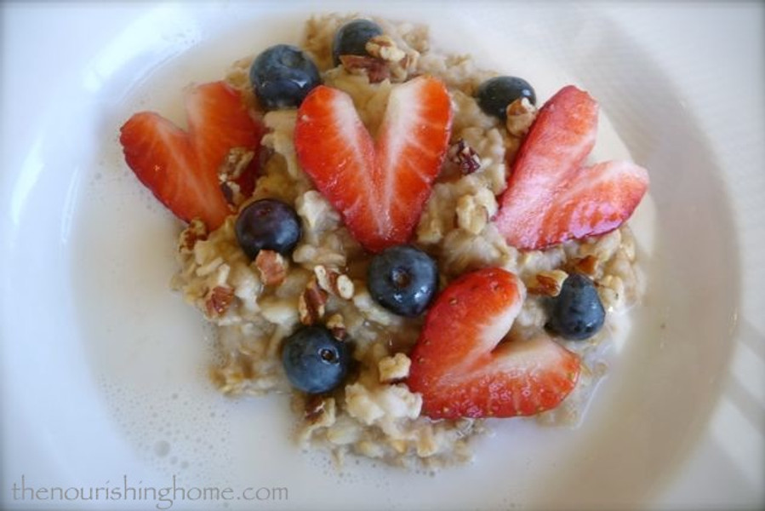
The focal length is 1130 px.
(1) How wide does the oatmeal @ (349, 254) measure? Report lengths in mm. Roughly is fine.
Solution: about 92mm
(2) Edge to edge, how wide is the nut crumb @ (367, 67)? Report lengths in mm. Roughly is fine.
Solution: about 5mm
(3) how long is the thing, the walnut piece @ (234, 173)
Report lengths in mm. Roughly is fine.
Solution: about 12mm
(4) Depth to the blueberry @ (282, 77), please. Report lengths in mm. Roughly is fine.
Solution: about 238mm
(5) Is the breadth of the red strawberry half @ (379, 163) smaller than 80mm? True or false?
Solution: true
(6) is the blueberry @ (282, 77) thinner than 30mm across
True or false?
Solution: true
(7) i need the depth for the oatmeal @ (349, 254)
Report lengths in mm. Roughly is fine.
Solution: about 232mm
